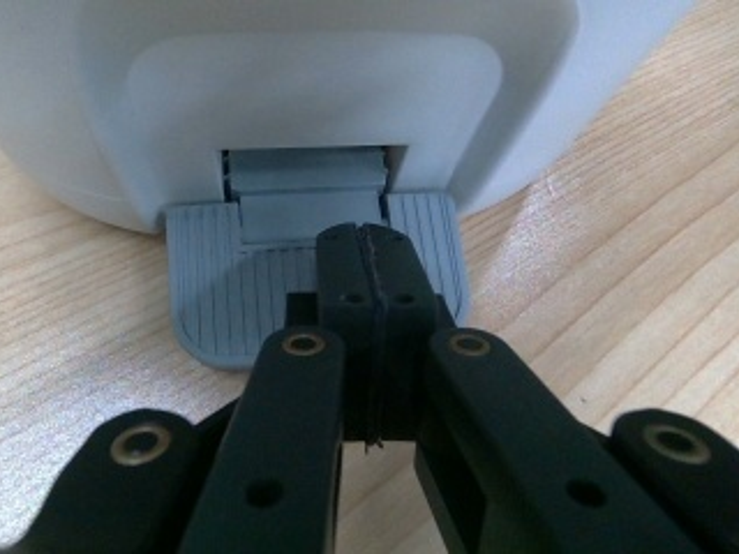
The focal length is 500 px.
[request] At what distance from the camera does the grey ribbed pedal @ (x=213, y=271) appear? Use mm.
[reply] approx. 110 millimeters
[request] Find the depth of the point at (x=566, y=278). Use mm.
[reply] approx. 137 millimeters
[request] I wonder if the point at (x=354, y=188) is further away from the camera than the point at (x=118, y=40). (Y/N)
[reply] Y
